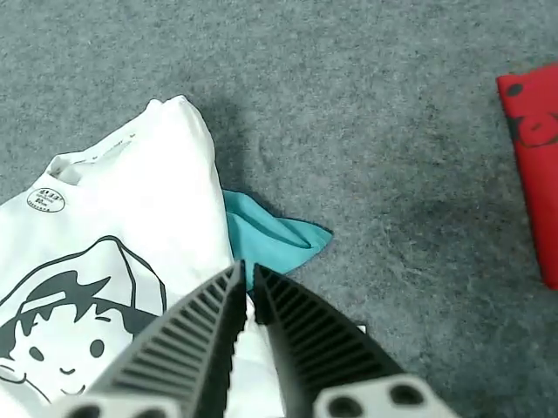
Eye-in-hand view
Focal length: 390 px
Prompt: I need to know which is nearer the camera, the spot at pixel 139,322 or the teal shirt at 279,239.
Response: the spot at pixel 139,322

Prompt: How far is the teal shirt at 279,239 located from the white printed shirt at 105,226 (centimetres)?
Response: 12.9 centimetres

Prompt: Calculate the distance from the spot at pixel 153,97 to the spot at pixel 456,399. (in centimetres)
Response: 34.3 centimetres

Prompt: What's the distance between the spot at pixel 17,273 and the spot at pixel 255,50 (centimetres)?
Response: 26.1 centimetres

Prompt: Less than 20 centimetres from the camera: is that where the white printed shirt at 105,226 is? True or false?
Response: false

